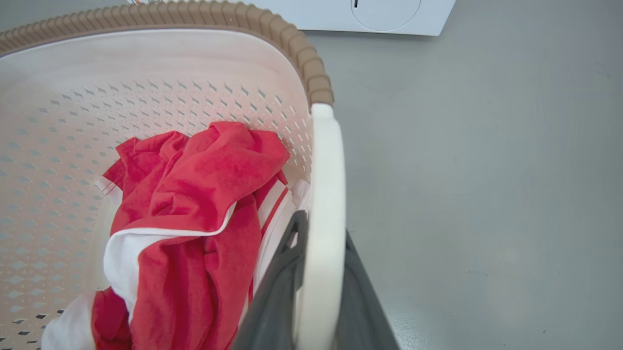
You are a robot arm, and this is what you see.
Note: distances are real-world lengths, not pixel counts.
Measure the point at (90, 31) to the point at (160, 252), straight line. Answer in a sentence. The real-world distance between the point at (90, 31) and the point at (160, 252) is approximately 5.5 inches.
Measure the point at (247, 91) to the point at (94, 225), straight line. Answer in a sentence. The real-world distance between the point at (247, 91) and the point at (94, 225) is approximately 7.8 inches.
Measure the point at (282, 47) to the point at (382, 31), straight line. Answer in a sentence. The real-world distance between the point at (282, 47) and the point at (382, 31) is approximately 6.3 inches.
